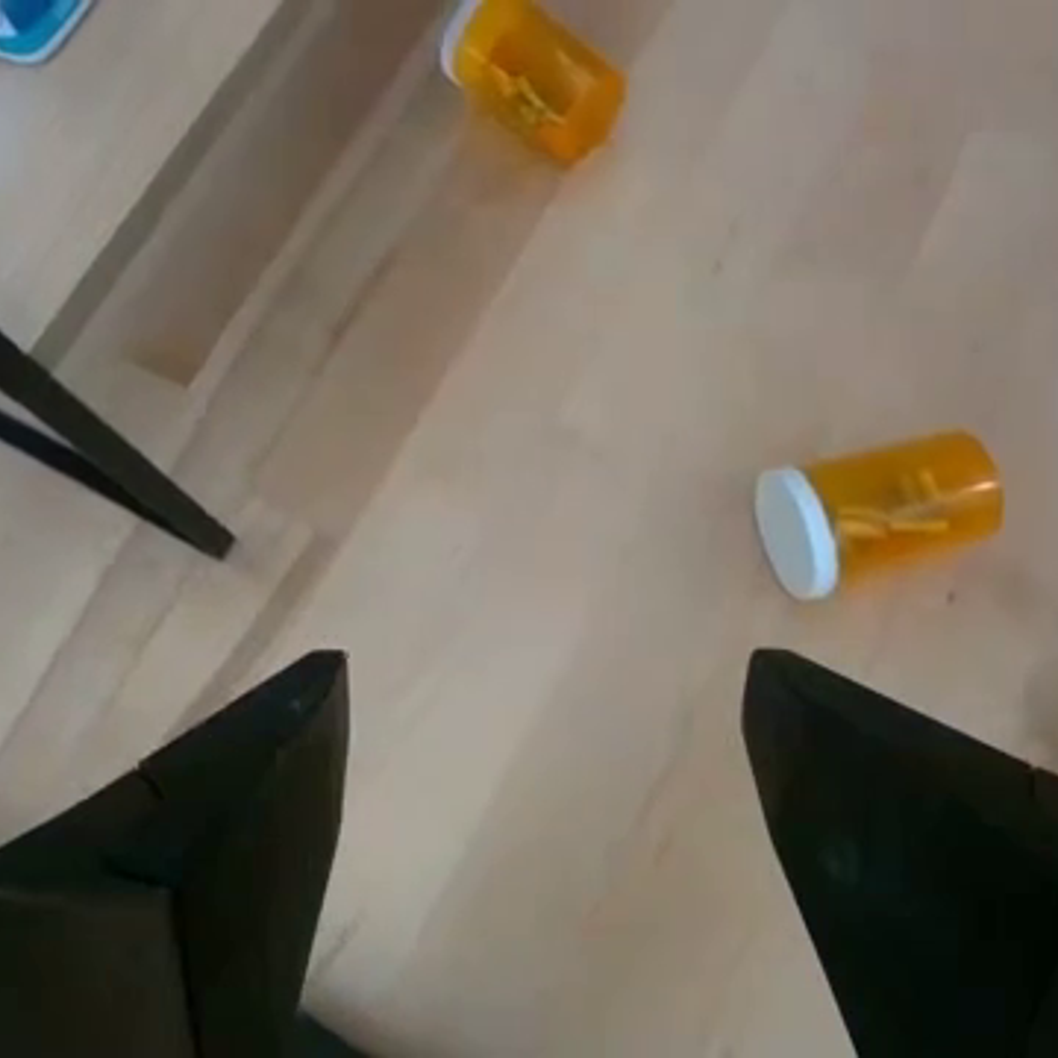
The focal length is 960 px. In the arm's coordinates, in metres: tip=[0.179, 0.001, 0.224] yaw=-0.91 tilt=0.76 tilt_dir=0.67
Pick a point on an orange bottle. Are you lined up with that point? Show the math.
Orange bottle: at (862, 512)
Spot straight below the gripper: (490, 873)
Error right in the image ≈ 0.119 m
Error up in the image ≈ 0.103 m
Image right, in the arm's axes = (cos(yaw), sin(yaw)) = (cos(-0.91), sin(-0.91)) = (0.614, -0.790)
Image up, in the arm's axes = (-sin(yaw), cos(yaw)) = (0.790, 0.614)
Move = error right × image right + error up × image up = 0.119 × (0.614, -0.790) + 0.103 × (0.790, 0.614) = (0.154, -0.031) m
Goal = tip + move = (0.179, 0.001) + (0.154, -0.031) = (0.333, -0.030) m
Distance to move = √(0.154² + (-0.031)²) = 0.157 m
Lined up (within 0.02 m)? 0.157 ≥ 0.02, so no
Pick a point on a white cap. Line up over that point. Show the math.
White cap: at (789, 512)
Spot straight below the gripper: (490, 873)
Error right in the image ≈ 0.097 m
Error up in the image ≈ 0.106 m
Image right, in the arm's axes = (cos(yaw), sin(yaw)) = (cos(-0.91), sin(-0.91)) = (0.614, -0.790)
Image up, in the arm's axes = (-sin(yaw), cos(yaw)) = (0.790, 0.614)
Move = error right × image right + error up × image up = 0.097 × (0.614, -0.790) + 0.106 × (0.790, 0.614) = (0.143, -0.012) m
Goal = tip + move = (0.179, 0.001) + (0.143, -0.012) = (0.322, -0.011) m
Distance to move = √(0.143² + (-0.012)²) = 0.144 m
Already lined up (within 0.02 m)? 0.144 ≥ 0.02, so no
